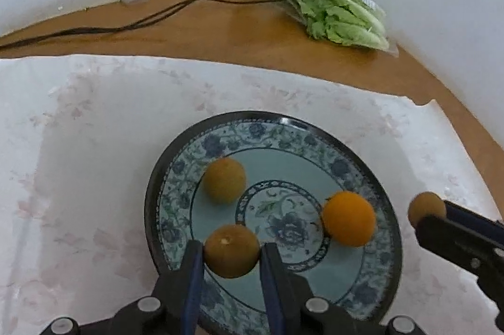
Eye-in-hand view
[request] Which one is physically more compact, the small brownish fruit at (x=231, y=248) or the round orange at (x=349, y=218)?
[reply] The small brownish fruit
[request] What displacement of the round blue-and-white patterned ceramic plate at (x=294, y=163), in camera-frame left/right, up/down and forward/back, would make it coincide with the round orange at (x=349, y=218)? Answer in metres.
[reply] Right by 0.025 metres, down by 0.036 metres and back by 0.048 metres
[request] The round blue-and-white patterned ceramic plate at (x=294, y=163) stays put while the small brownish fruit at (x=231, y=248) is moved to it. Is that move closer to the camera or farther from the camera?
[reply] Farther
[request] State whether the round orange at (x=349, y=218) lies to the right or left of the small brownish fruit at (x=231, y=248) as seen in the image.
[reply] Right
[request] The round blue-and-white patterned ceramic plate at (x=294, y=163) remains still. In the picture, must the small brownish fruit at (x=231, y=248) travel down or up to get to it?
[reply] Up
